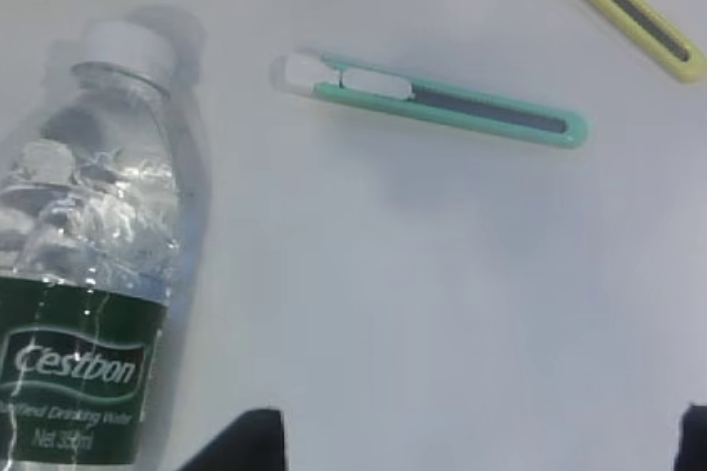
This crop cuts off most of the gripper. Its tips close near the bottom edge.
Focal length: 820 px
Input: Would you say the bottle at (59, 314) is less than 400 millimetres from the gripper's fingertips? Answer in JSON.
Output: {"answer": true}
